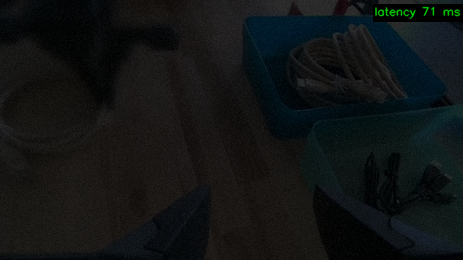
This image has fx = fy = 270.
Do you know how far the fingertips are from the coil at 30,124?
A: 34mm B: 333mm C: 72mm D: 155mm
B
